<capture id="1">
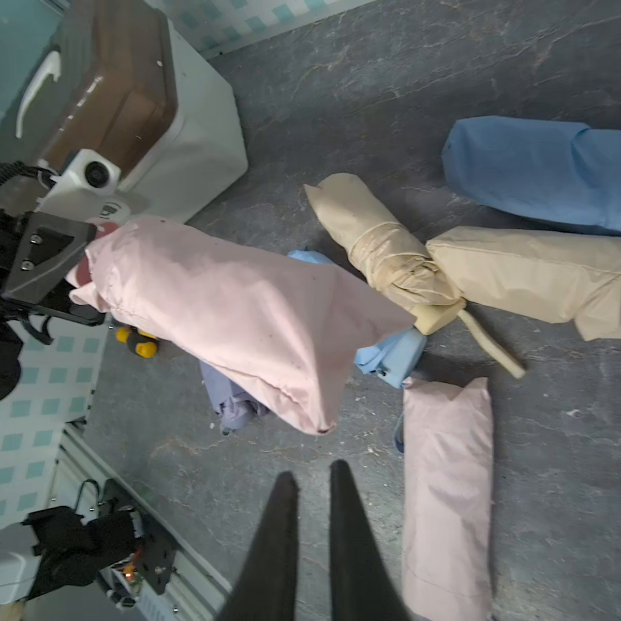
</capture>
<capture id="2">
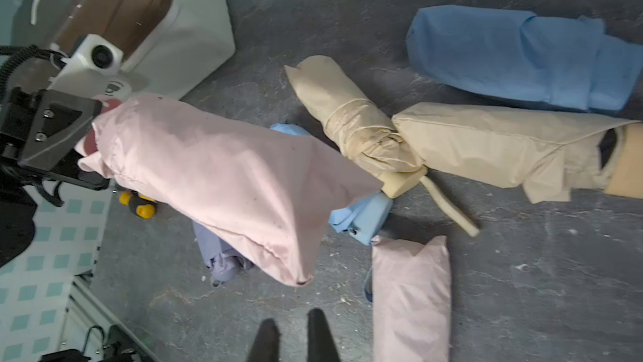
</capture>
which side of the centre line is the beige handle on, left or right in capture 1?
right
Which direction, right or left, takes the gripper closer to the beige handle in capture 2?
right
